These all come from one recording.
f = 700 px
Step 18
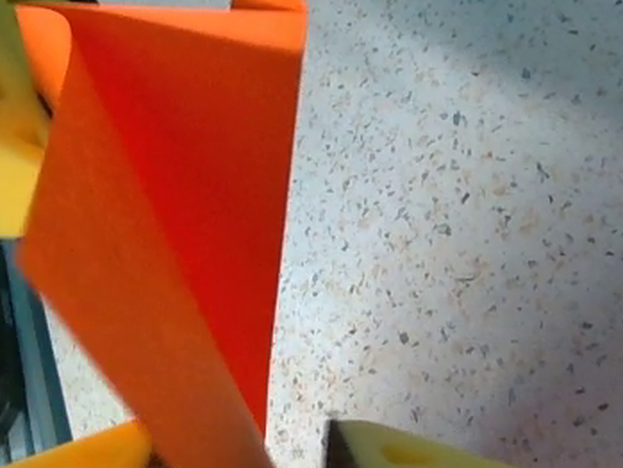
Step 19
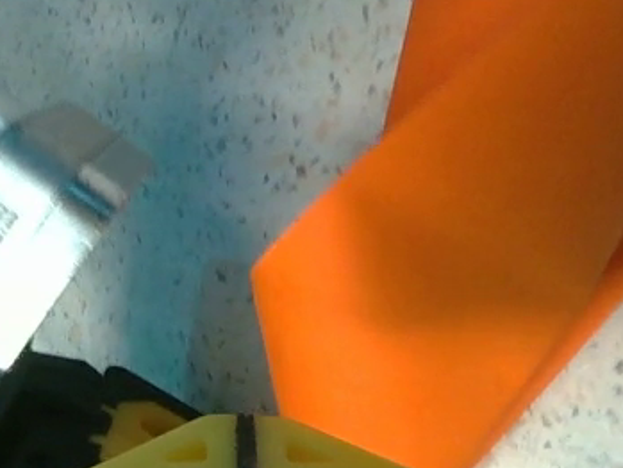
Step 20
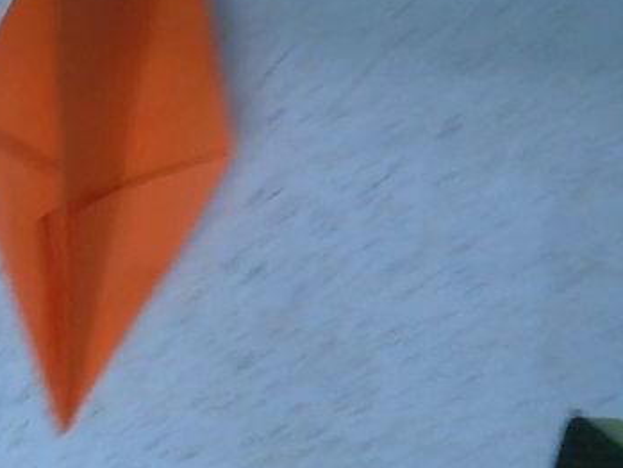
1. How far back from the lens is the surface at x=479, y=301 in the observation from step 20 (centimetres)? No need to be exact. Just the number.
30
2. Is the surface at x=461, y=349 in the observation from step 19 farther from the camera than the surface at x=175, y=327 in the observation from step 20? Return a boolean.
false
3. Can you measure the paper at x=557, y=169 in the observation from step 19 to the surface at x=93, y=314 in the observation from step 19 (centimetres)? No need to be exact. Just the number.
17
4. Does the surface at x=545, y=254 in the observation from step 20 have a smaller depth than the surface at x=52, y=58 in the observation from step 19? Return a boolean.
false
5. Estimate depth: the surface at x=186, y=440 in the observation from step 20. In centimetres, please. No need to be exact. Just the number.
29
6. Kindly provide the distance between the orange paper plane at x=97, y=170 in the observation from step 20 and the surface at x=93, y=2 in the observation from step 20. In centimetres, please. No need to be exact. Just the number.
7
